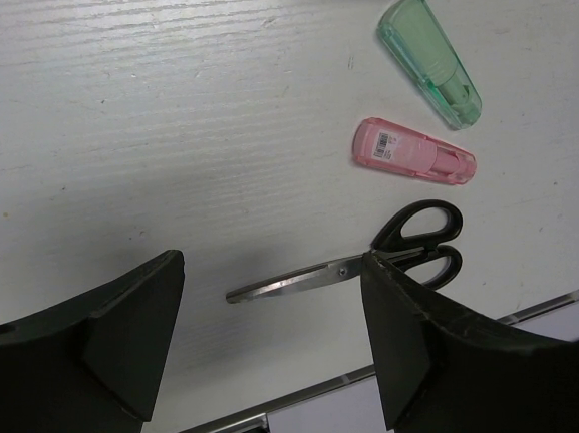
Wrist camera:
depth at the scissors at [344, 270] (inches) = 9.7
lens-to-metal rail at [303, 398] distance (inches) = 10.5
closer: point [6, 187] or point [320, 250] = point [6, 187]
